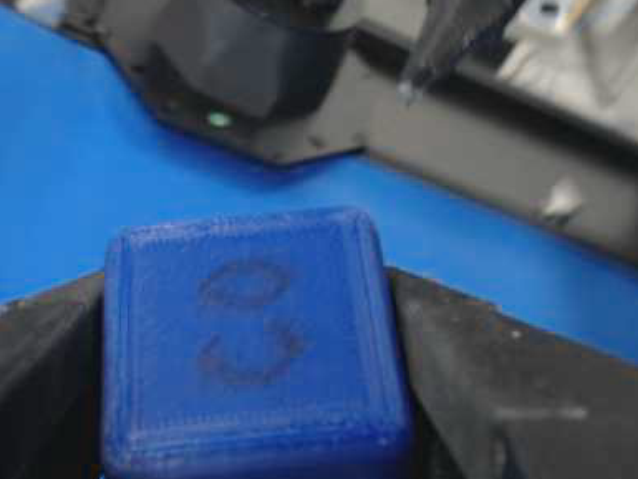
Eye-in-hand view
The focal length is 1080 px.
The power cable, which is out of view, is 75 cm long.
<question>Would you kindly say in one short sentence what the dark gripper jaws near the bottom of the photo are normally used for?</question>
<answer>They are normally used for grasping and holding objects.</answer>
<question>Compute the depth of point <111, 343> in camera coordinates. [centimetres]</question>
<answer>12.4 centimetres.</answer>
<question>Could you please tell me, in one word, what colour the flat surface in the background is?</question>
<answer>Blue</answer>
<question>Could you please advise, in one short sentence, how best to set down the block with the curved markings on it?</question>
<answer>Please lower it gently and keep it level until it rests flat, then release it.</answer>
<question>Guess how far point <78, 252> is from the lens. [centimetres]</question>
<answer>59.0 centimetres.</answer>
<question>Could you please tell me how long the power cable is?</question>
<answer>75 cm long</answer>
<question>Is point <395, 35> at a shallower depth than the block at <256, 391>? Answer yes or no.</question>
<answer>No.</answer>
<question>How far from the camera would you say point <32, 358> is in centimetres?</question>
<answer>10.7 centimetres.</answer>
